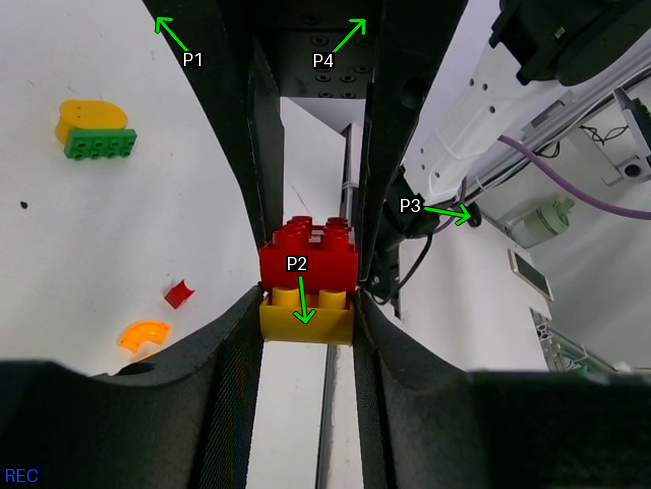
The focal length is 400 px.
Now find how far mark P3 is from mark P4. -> It's about 864 millimetres.
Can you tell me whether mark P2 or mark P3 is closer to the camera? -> Mark P2 is nearer the lens.
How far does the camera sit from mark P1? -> The depth is 98 millimetres.
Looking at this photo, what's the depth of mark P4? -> It's 121 millimetres away.
